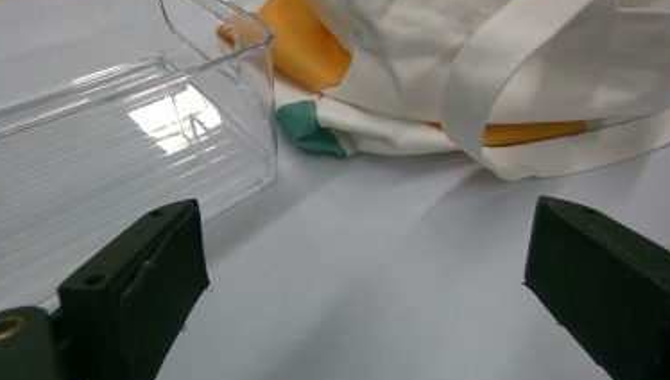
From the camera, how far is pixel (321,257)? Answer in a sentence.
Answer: In camera coordinates, pixel (321,257) has a depth of 7.1 inches.
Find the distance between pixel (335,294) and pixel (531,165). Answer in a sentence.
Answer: A string stretched from pixel (335,294) to pixel (531,165) would measure 5.4 inches.
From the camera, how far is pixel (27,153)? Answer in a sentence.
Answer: The distance from the camera to pixel (27,153) is 8.2 inches.
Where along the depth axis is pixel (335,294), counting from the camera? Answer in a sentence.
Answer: Pixel (335,294) sits 6.6 inches from the camera.
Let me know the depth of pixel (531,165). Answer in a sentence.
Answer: From the viewpoint of this photo, pixel (531,165) is 8.7 inches away.
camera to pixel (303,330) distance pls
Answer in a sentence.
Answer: The estimated depth of pixel (303,330) from the camera is 6.2 inches.
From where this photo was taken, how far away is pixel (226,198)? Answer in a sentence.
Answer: Relative to the camera, pixel (226,198) sits at a depth of 7.8 inches.
